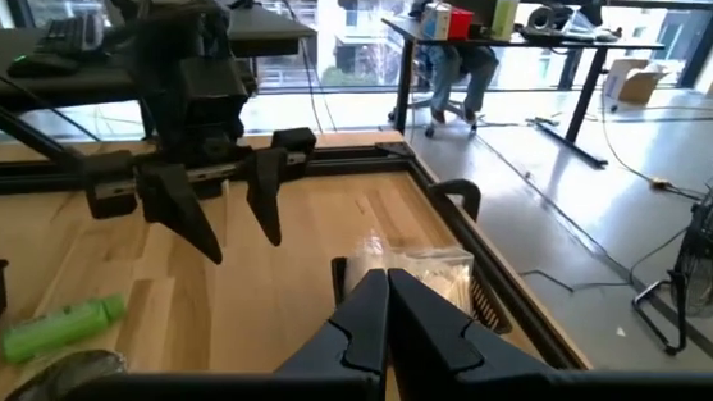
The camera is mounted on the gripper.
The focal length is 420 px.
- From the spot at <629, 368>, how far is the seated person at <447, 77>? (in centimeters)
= 208.2
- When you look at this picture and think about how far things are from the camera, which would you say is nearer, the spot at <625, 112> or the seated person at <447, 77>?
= seated person at <447, 77>
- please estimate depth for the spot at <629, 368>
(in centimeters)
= 143.3
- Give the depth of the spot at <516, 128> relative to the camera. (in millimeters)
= 3428
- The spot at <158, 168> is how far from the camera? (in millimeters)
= 296
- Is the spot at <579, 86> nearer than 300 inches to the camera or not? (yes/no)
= Yes.
